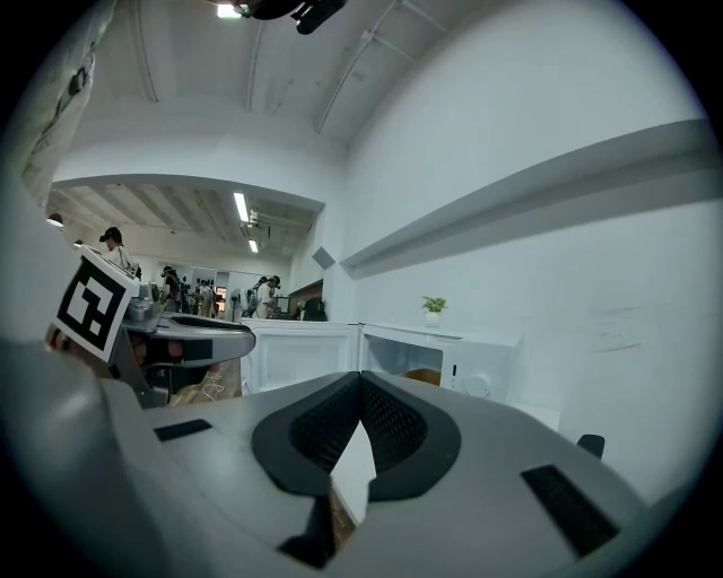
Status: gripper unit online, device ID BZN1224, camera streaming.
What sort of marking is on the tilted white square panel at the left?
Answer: A black and white square fiducial marker
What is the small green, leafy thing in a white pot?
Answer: A potted plant
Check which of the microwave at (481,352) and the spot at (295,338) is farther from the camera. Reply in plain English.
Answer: The spot at (295,338) is further away.
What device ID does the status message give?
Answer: The device ID is BZN1224.
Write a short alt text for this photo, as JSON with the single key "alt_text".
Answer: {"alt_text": "Wide-angle view over a grey gripper facing an open white appliance in a white-walled room, with people in the background"}
